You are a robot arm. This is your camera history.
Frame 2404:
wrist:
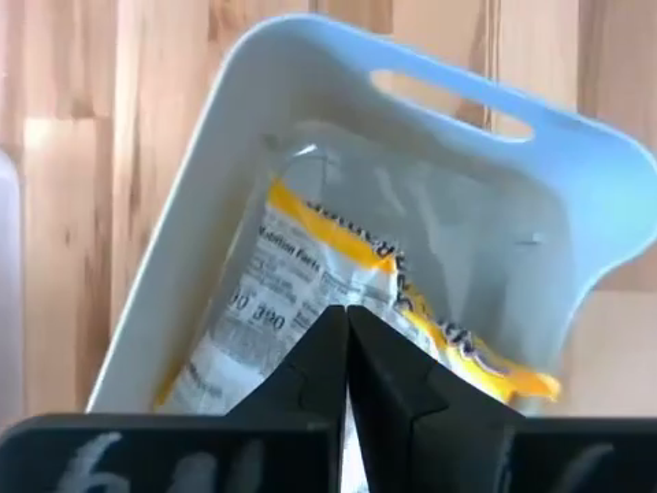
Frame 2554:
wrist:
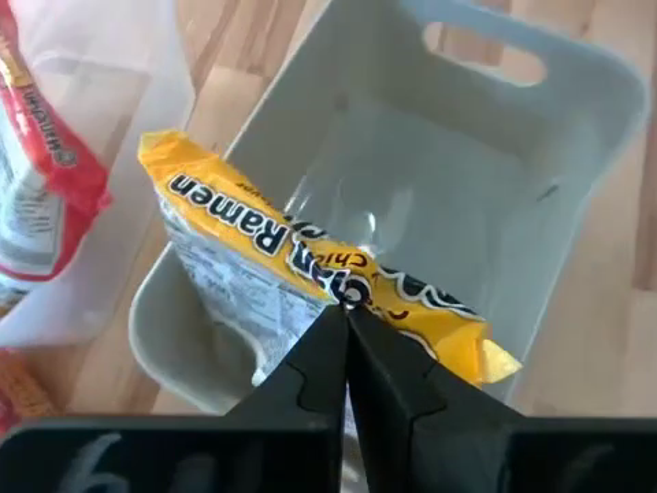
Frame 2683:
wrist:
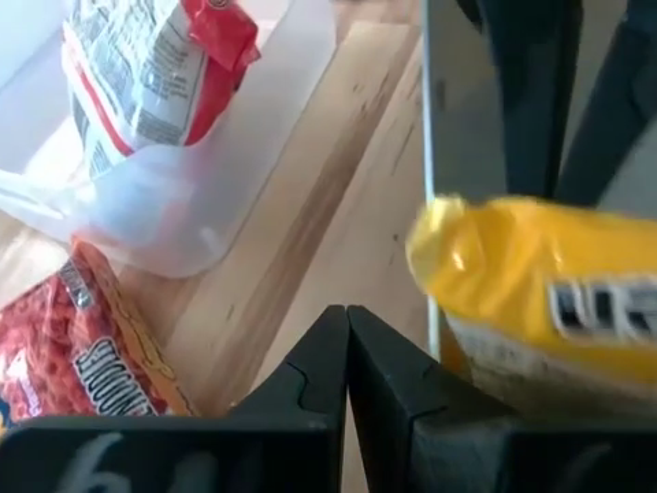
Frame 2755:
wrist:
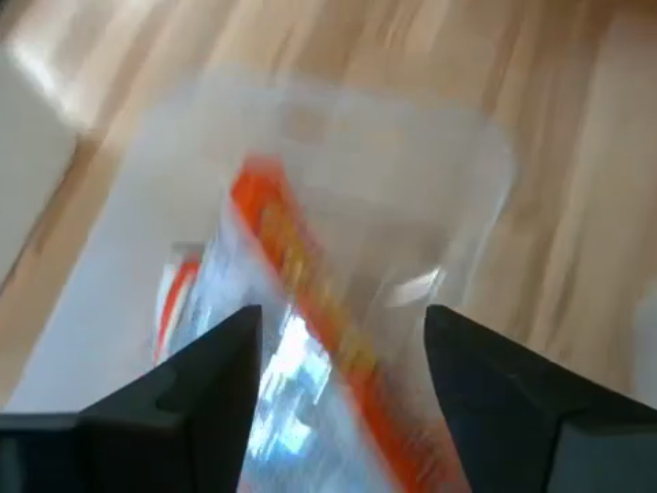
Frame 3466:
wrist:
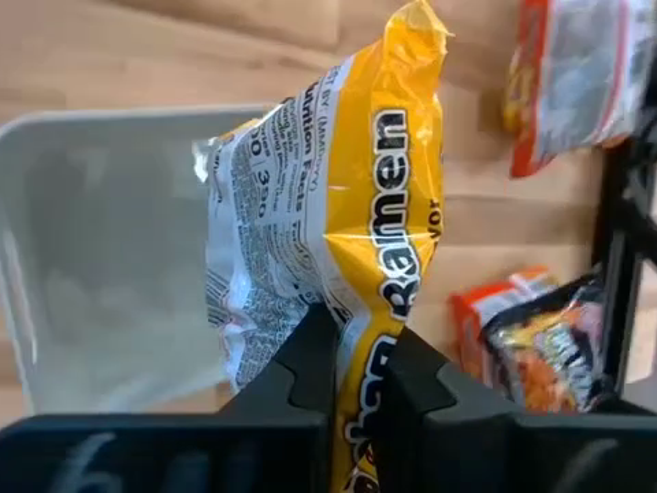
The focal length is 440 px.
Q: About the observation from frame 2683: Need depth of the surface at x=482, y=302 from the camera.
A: 75 mm
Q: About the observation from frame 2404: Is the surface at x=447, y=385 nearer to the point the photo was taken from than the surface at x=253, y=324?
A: Yes
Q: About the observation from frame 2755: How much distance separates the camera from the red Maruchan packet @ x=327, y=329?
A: 127 mm
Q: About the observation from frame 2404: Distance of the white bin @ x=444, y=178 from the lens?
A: 207 mm
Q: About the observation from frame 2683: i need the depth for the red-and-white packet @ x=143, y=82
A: 154 mm
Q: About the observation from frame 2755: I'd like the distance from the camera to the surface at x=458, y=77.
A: 257 mm
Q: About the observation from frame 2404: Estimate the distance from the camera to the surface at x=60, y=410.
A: 203 mm
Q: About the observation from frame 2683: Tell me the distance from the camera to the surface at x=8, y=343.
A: 154 mm
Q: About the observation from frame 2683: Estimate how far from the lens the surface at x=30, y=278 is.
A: 220 mm
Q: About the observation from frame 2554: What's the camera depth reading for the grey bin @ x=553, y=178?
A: 252 mm
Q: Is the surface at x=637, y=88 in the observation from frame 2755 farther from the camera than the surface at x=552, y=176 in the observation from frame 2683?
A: Yes
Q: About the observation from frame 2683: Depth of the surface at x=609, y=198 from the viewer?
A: 183 mm
